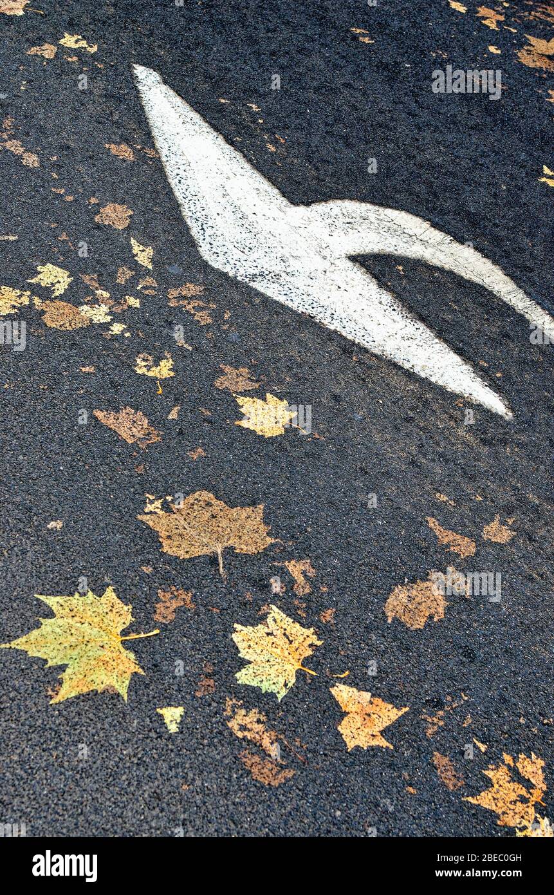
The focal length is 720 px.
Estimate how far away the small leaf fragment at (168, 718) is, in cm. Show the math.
Endpoints: (156, 711), (184, 711)
Actual size: about 7.4 cm
Size in pixels = 184 - 156 = 28 px
Distance from the camera = focal length * actual size / size in pixels = 720 * 7.4 / 28 = 190.3 cm
